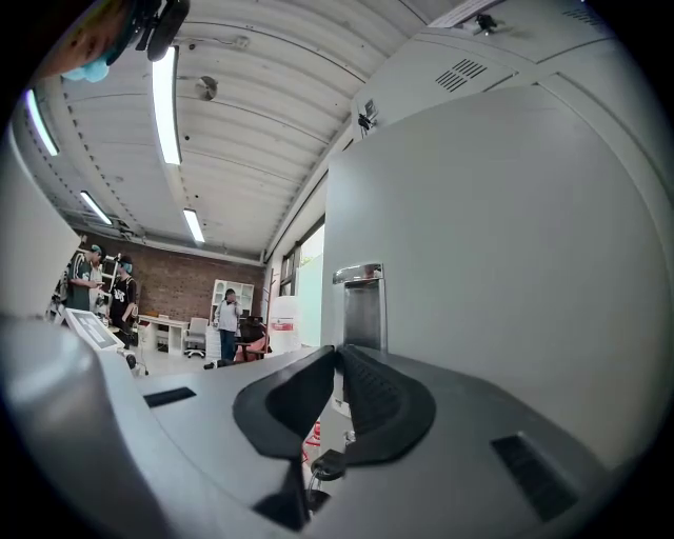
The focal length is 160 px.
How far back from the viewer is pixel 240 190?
2.03 m

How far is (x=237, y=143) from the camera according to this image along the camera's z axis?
1.33 meters

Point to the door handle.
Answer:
[362,306]

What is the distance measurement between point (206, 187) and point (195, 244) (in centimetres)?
241.0

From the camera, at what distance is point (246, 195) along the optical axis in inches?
84.73

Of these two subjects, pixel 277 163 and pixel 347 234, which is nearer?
pixel 347 234

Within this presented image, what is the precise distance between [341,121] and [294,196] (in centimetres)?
130.9

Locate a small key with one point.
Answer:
(326, 463)

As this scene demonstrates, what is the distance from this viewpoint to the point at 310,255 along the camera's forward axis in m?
2.66

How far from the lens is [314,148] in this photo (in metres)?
1.54

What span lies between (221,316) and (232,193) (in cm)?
246.3

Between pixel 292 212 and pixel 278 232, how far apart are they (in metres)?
0.79

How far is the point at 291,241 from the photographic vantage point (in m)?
3.16

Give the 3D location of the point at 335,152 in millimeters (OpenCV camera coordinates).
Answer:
(-30, -1178, 1402)

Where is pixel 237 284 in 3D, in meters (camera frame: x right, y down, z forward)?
(-2.651, 0.436, 3.760)

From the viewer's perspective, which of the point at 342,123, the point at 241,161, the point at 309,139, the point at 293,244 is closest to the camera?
the point at 342,123

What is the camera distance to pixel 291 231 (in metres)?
2.74

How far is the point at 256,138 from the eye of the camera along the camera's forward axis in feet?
4.35

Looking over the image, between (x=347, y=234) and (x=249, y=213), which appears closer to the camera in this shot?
(x=347, y=234)
